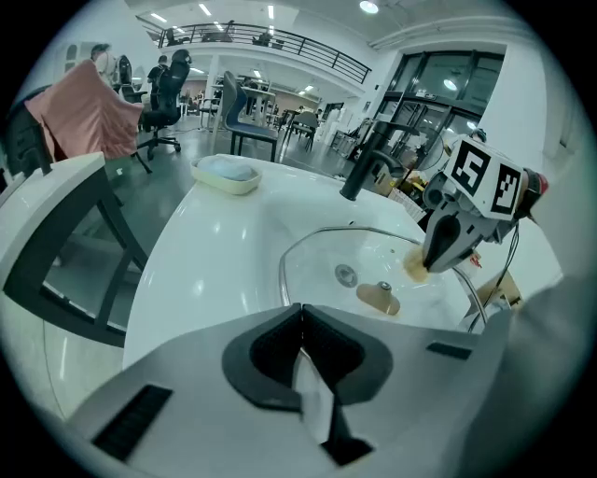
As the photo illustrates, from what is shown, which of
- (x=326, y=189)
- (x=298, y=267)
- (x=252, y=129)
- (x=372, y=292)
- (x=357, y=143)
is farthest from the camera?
(x=357, y=143)

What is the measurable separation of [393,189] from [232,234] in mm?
1321

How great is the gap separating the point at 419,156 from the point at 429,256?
11.098 ft

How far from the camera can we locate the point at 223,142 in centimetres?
162.5

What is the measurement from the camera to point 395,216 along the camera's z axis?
349 mm

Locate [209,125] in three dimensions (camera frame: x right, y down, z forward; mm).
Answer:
(-1725, -2177, 2008)

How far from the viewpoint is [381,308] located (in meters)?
0.18

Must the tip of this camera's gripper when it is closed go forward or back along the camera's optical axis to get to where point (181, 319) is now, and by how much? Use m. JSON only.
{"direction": "back", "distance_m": 0.034}

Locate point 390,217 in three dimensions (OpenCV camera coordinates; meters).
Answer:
(0.244, -0.053, 0.334)

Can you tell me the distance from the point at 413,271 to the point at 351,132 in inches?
191.06

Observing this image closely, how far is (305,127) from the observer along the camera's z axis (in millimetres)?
2356

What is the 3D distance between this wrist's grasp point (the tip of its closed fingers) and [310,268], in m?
0.16

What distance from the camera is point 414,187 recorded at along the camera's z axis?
1.93 meters

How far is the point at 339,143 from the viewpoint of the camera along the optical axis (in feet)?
11.84

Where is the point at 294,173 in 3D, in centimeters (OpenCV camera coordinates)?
(-1.0, -14.1, 28.9)

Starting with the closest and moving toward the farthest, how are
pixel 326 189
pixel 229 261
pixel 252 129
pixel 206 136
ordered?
pixel 229 261, pixel 326 189, pixel 252 129, pixel 206 136

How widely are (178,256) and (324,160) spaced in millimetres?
2916

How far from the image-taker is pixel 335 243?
315 mm

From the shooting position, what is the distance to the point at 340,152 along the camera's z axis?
356.5 centimetres

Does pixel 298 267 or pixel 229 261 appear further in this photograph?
pixel 298 267

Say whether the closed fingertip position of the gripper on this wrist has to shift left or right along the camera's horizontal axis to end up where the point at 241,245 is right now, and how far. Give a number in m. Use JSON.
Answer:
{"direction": "left", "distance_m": 0.068}

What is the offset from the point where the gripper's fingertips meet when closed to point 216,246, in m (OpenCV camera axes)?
(-0.089, -0.045, 0.018)

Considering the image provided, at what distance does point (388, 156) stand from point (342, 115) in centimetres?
518.4

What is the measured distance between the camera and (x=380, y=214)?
326mm

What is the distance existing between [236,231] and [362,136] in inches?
176.26

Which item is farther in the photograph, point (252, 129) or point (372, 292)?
point (252, 129)

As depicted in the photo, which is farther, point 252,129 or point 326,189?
point 252,129
